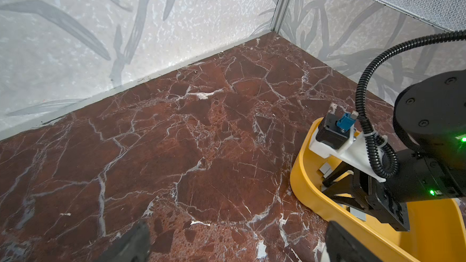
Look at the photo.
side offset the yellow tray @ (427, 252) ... right 29.3 centimeters
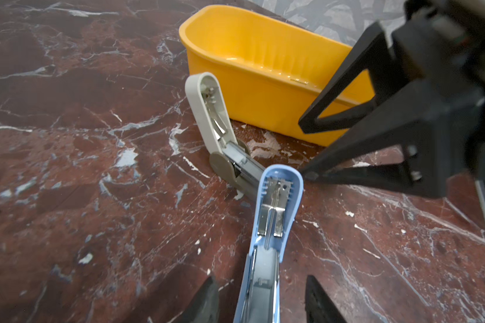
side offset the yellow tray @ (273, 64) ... right 2.2 centimeters
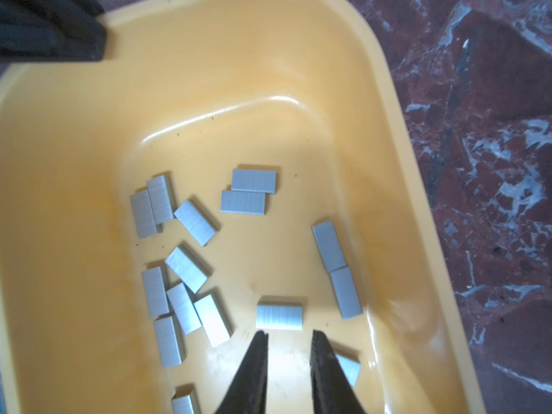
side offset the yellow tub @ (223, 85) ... left 3.6 centimeters
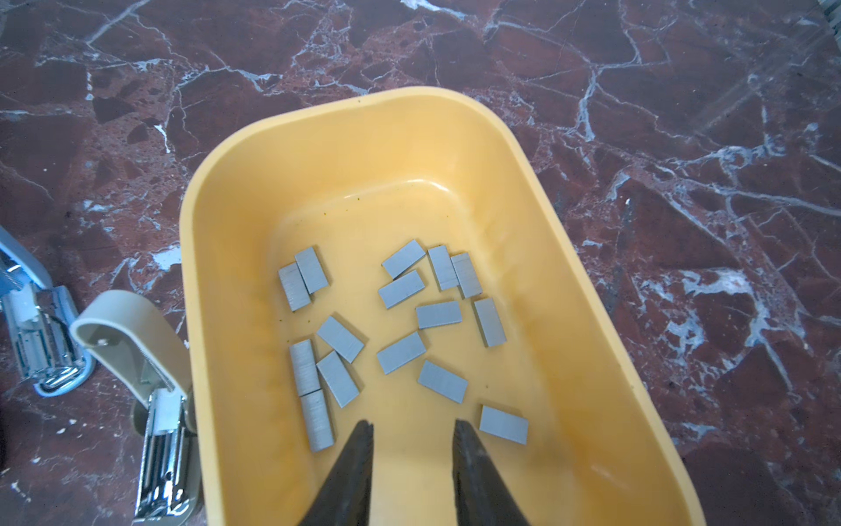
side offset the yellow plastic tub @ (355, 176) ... left 3.3 centimeters
